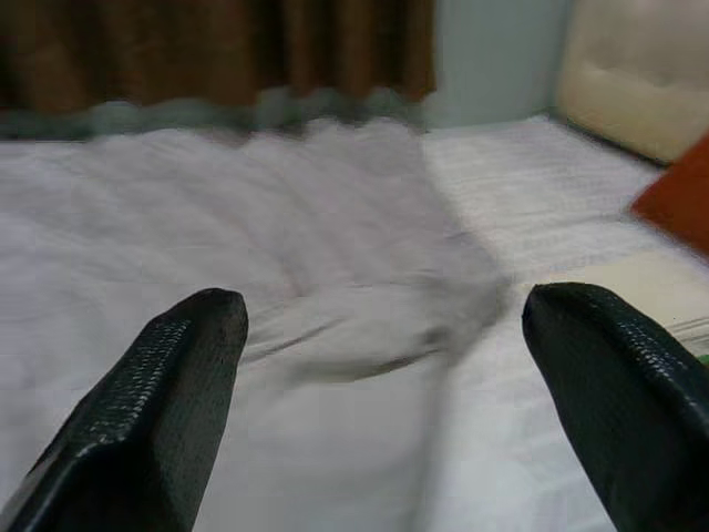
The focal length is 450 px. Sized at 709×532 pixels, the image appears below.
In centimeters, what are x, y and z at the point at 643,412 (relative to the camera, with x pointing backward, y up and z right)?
(-6.4, -2.1, 4.1)

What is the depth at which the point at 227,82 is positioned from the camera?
0.89 metres

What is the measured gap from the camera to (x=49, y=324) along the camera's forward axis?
0.53 metres

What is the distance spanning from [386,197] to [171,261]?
14.53 inches

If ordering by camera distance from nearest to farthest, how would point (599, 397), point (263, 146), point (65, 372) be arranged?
point (599, 397) < point (65, 372) < point (263, 146)

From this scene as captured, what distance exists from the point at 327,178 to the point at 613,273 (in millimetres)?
501

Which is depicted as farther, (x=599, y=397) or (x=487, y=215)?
(x=487, y=215)

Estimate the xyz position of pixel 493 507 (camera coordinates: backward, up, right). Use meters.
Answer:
(-0.372, -0.201, 0.113)

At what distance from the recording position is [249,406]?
38.6 cm

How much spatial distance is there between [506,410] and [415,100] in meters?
0.76

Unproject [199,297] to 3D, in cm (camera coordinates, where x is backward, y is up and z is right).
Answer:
(-9.1, -0.6, -3.2)

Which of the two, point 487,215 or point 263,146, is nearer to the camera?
point 487,215

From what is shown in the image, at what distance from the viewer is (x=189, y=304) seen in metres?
0.09

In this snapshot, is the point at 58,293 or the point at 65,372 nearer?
the point at 65,372

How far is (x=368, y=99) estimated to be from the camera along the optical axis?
3.417ft

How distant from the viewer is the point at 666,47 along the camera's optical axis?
33.07 inches

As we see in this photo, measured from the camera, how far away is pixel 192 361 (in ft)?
0.23

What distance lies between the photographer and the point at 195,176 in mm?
868

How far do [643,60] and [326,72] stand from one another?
64.7 centimetres

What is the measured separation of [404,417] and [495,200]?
1.820 feet

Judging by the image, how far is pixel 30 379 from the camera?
1.508 feet

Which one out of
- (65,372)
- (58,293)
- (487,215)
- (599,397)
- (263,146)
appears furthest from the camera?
(263,146)
